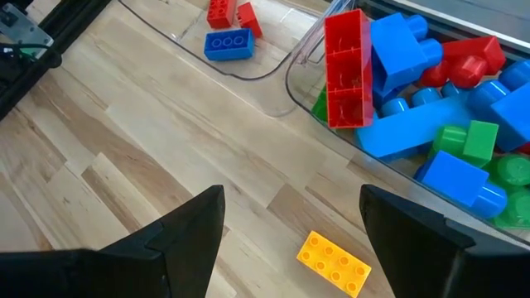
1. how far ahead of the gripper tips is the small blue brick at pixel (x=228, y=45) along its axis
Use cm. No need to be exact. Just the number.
29
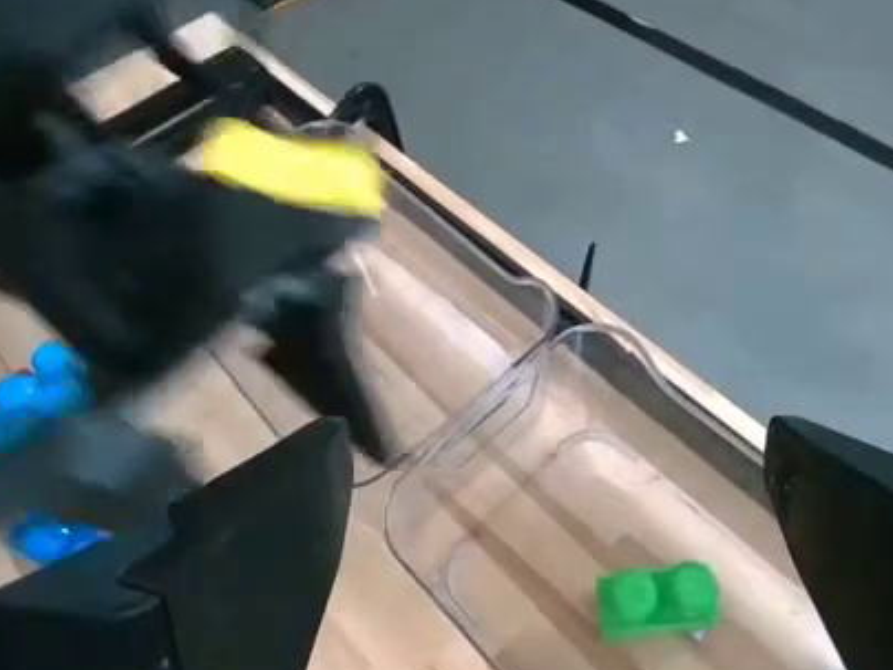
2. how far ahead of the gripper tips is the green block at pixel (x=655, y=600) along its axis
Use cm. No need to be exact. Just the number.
21
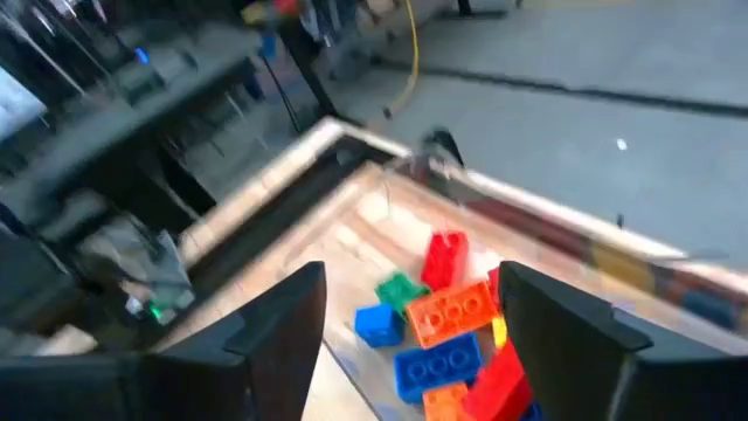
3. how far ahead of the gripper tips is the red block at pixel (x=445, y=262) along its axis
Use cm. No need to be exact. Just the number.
20
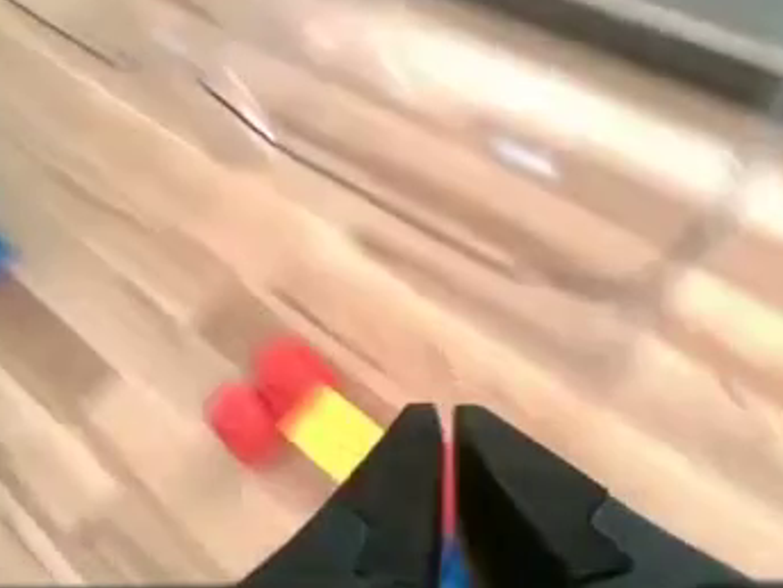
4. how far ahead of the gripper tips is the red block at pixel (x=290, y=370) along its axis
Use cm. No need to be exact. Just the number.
24
